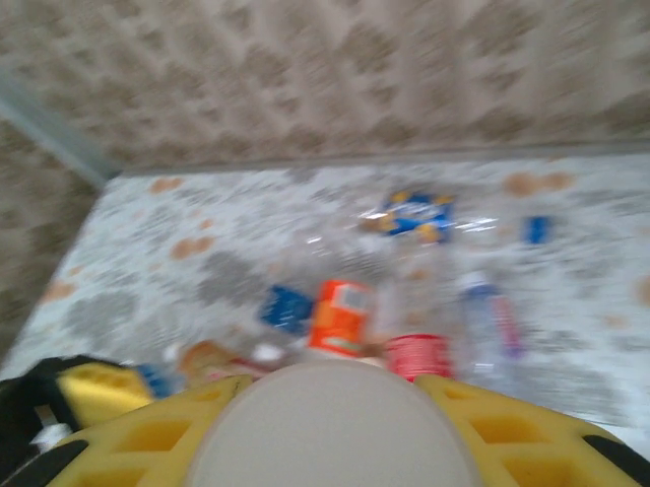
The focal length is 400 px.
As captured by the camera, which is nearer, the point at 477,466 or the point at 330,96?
the point at 477,466

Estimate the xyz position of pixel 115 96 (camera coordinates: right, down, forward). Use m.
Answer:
(-0.351, -0.241, 0.648)

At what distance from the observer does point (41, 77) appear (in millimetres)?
649

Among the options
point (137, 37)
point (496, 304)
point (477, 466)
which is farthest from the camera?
point (137, 37)

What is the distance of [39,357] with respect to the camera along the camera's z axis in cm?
63.3

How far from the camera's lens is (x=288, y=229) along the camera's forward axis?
1.895ft

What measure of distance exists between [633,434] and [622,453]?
0.37 metres

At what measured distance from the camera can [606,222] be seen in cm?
42.3

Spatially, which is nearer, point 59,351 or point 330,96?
point 330,96

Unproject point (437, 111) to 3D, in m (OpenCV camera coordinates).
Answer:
(0.141, -0.171, 0.511)

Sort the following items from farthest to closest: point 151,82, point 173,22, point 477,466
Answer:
point 151,82, point 173,22, point 477,466

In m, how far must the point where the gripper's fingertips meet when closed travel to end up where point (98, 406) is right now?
0.23

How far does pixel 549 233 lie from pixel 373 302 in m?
0.21

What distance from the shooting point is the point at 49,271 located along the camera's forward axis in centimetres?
77.4

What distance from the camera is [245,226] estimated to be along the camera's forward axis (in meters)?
0.61

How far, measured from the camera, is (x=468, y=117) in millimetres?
507

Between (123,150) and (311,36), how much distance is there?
0.52 metres

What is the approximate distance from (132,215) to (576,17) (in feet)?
2.35

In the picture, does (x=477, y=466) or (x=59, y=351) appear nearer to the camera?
(x=477, y=466)

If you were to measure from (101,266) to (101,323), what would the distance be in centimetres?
11.8

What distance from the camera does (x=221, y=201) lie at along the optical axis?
0.66 m

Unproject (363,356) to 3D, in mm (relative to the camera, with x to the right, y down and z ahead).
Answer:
(37, 121, 422)

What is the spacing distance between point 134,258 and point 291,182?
11.85 inches

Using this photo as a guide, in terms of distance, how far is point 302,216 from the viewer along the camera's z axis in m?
0.58

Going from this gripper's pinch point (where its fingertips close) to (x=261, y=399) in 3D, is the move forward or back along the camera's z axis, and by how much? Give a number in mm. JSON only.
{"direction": "back", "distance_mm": 30}

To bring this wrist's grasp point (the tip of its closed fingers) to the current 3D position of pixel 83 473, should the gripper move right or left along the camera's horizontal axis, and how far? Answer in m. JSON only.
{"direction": "left", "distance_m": 0.036}

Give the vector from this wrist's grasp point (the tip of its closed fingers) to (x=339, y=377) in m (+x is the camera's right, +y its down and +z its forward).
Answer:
(0.001, -0.014, -0.029)
